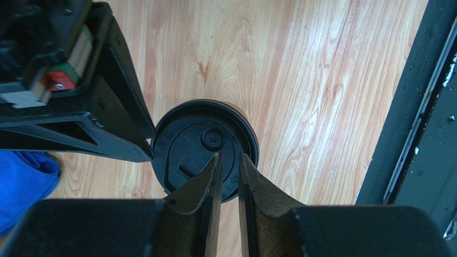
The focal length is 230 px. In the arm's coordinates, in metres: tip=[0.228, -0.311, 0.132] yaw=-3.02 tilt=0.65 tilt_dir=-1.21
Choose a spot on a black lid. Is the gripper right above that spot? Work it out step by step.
Black lid: at (204, 127)
Where the gripper would land: (236, 148)
Offset right in the image ≈ -0.024 m
Offset up in the image ≈ 0.014 m
Image right, in the arm's axes = (cos(yaw), sin(yaw)) = (cos(-3.02), sin(-3.02)) = (-0.993, -0.121)
Image up, in the arm's axes = (-sin(yaw), cos(yaw)) = (0.121, -0.993)
Move = offset right × image right + offset up × image up = -0.024 × (-0.993, -0.121) + 0.014 × (0.121, -0.993) = (0.026, -0.011) m
Goal = tip + move = (0.228, -0.311) + (0.026, -0.011) = (0.254, -0.322) m
Distance to move = √(0.026² + (-0.011)²) = 0.028 m
Lined up (within 0.02 m)? 0.028 ≥ 0.02, so no
